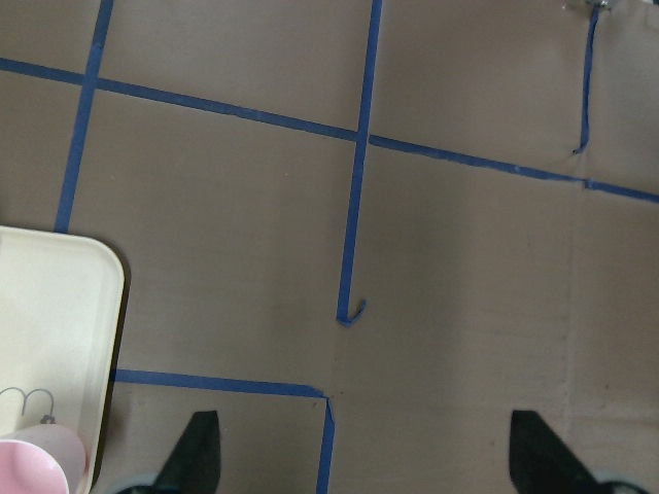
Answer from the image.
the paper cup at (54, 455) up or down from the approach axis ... Down.
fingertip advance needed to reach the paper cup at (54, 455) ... 5.3 inches.
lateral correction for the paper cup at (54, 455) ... Left.
